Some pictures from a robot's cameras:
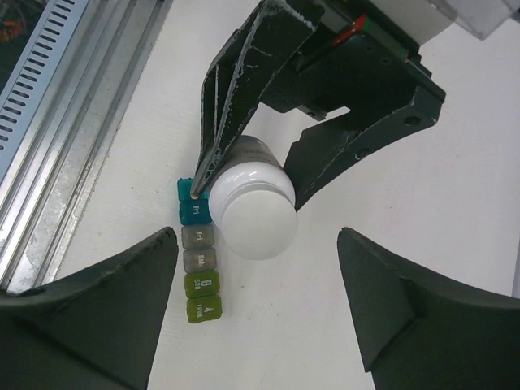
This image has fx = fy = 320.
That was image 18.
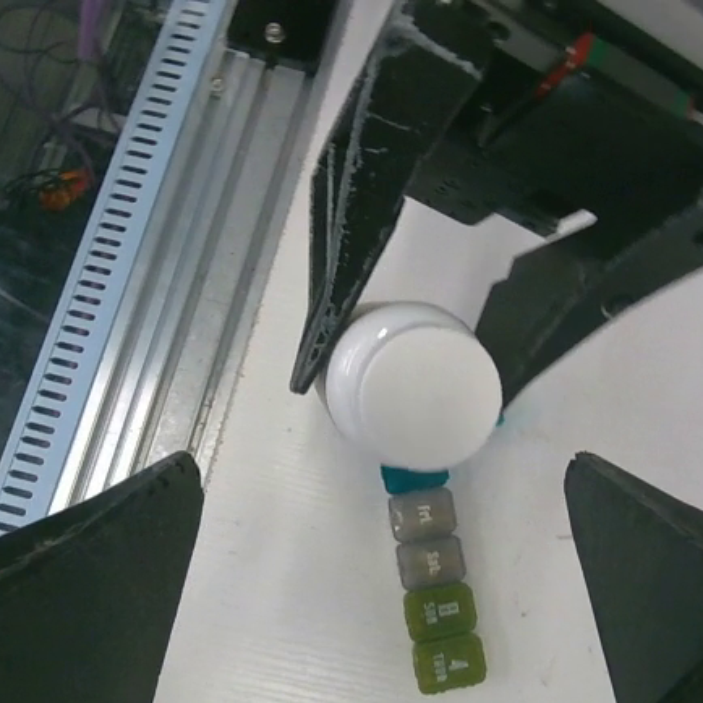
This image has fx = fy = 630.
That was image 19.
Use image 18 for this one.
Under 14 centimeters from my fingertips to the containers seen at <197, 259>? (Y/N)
N.
